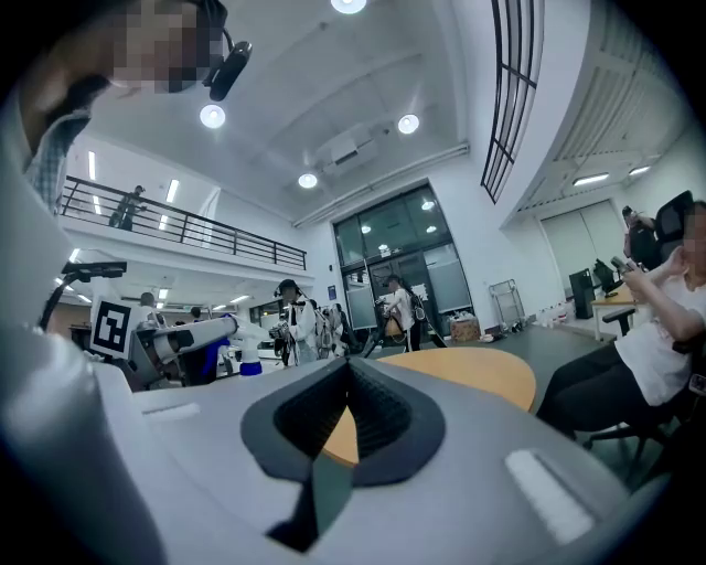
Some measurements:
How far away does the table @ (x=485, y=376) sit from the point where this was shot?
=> 0.47m.
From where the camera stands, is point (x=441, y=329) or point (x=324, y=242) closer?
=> Point (x=441, y=329) is nearer.
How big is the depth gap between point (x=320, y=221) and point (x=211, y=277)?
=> 2.30m farther.
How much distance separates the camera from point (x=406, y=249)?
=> About 4.07m from the camera.
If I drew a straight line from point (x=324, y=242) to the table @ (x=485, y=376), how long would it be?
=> I get 4.76m.
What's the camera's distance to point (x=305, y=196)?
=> Its depth is about 4.55m.
